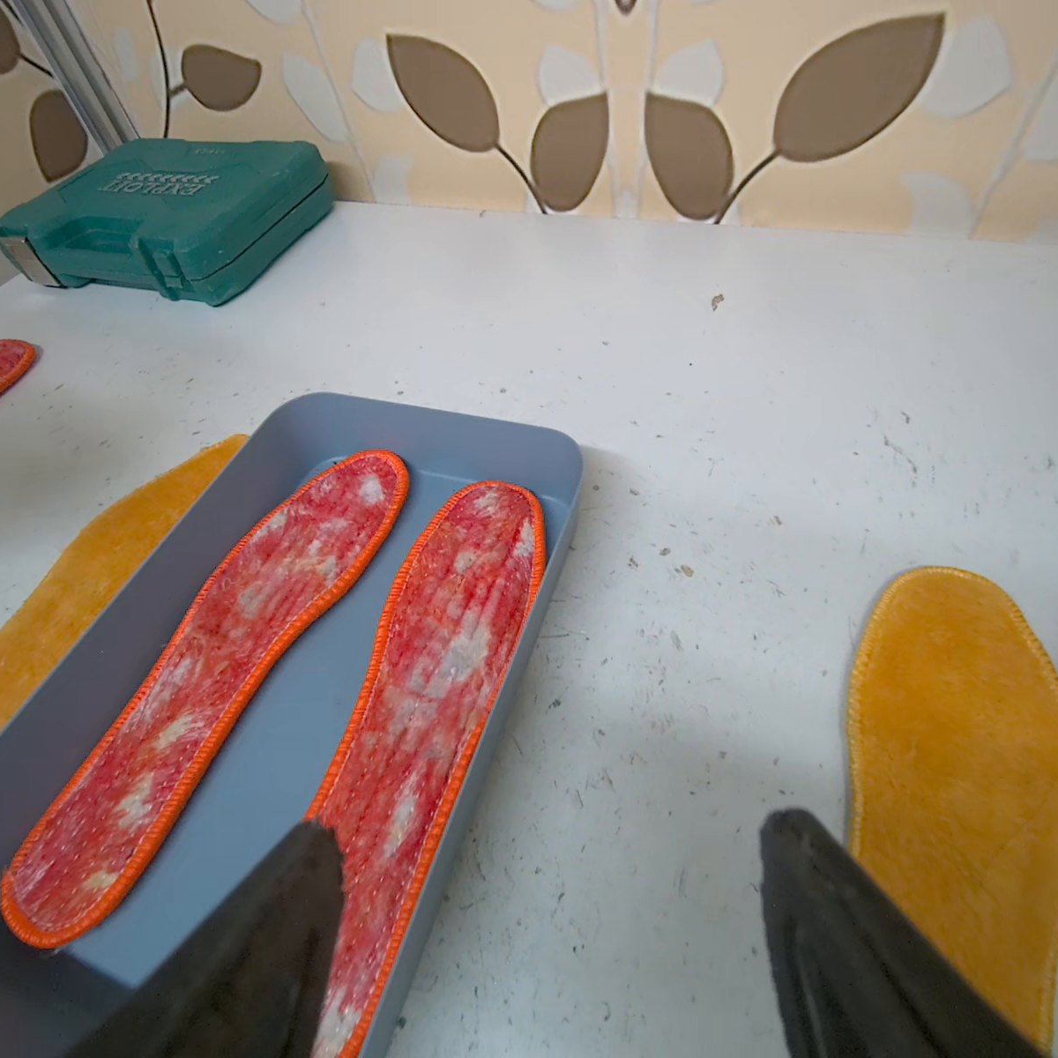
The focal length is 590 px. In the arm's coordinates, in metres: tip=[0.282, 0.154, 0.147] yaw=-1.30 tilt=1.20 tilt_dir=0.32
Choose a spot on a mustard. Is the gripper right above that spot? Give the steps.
Mustard: pixel (964, 760)
Going straight down, the gripper lands at: (593, 979)
Error right in the image ~ 0.140 m
Error up in the image ~ 0.061 m
Image right, in the arm's axes = (cos(yaw), sin(yaw)) = (cos(-1.30), sin(-1.30)) = (0.267, -0.964)
Image up, in the arm's axes = (-sin(yaw), cos(yaw)) = (0.964, 0.267)
Move = error right * image right + error up * image up = 0.140 * (0.267, -0.964) + 0.061 * (0.964, 0.267) = (0.096, -0.119) m
Goal = tip + move = (0.282, 0.154) + (0.096, -0.119) = (0.378, 0.035) m
Distance to move = sqrt(0.096**2 + (-0.119)**2) = 0.153 m
Lined up (within 0.02 m)? 0.153 >= 0.02, so no
